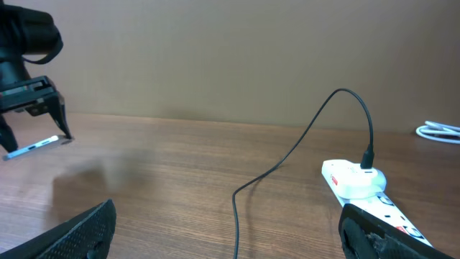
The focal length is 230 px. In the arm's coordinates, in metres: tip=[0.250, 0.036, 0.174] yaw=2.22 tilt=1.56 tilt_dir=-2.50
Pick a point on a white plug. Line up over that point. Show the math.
White plug: at (355, 183)
Going straight down, the gripper lands: below the image
Offset right in the image ≈ 0.170 m
Offset up in the image ≈ 0.185 m
Image right, in the arm's axes = (cos(yaw), sin(yaw)) = (cos(2.22), sin(2.22)) = (-0.605, 0.797)
Image up, in the arm's axes = (-sin(yaw), cos(yaw)) = (-0.797, -0.605)
Move = offset right × image right + offset up × image up = 0.170 × (-0.605, 0.797) + 0.185 × (-0.797, -0.605) = (-0.250, 0.024) m
New position = tip + move = (0.250, 0.036) + (-0.250, 0.024) = (0.000, 0.060) m
Distance to move = √((-0.250)² + 0.024²) = 0.251 m
Lined up already (within 0.02 m)? 0.251 ≥ 0.02, so no
